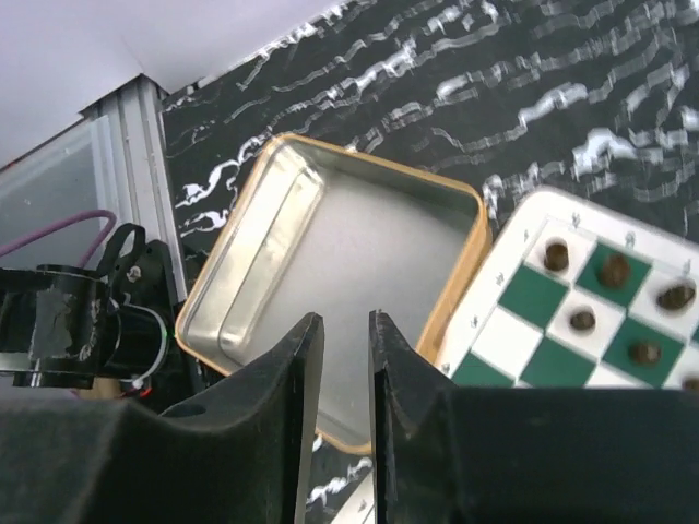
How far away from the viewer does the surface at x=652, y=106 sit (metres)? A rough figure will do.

0.33 metres

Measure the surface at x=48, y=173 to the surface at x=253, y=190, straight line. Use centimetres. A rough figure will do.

34 centimetres

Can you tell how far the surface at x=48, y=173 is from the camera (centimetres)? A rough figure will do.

57 centimetres

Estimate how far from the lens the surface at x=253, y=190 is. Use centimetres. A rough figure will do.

38 centimetres

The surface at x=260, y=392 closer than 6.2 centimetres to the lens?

Nope

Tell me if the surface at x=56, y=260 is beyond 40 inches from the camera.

Nope

